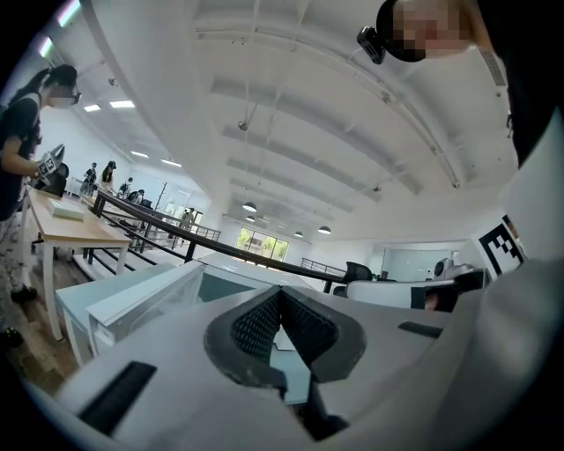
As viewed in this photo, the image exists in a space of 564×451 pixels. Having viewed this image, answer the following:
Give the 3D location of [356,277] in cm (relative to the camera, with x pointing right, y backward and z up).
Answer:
(66.8, -101.8, -47.6)

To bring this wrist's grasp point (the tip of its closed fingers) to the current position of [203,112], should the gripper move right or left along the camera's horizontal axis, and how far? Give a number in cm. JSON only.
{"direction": "left", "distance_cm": 169.4}

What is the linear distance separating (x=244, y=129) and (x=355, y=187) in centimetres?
357.1

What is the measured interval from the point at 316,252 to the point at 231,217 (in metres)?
4.010

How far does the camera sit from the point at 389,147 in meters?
2.138

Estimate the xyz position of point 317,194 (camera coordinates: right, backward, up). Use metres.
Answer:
(1.453, -4.920, 1.077)

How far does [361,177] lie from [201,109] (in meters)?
4.461

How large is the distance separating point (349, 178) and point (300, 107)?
8.445ft

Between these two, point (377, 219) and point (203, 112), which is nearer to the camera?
point (203, 112)

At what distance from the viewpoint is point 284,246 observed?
19.018ft

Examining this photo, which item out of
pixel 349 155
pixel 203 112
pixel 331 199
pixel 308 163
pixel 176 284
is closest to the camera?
pixel 176 284

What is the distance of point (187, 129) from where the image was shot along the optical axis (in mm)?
2104

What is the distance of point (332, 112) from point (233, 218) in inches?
199.33

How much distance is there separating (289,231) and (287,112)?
460.6 centimetres

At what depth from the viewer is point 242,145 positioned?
359.0 cm

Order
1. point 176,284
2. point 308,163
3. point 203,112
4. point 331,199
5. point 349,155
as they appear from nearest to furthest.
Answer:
point 176,284 < point 203,112 < point 349,155 < point 308,163 < point 331,199

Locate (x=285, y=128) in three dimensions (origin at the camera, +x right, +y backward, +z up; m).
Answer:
(0.129, -2.736, 2.205)

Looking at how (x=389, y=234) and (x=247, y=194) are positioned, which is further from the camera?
(x=247, y=194)

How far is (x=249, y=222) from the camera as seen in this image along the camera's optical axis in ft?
18.578

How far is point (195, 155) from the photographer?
2791 millimetres

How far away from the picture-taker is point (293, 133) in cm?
283.9

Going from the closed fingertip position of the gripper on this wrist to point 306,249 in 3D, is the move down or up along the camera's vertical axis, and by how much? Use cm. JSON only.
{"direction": "down", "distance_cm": 115.8}

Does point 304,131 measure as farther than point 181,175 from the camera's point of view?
No

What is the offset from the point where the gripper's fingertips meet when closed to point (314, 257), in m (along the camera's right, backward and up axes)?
(1.484, -5.441, -1.474)

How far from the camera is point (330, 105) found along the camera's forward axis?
6.048 feet

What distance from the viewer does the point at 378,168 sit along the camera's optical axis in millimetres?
2815

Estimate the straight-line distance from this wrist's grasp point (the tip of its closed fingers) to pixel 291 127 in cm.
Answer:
341.1
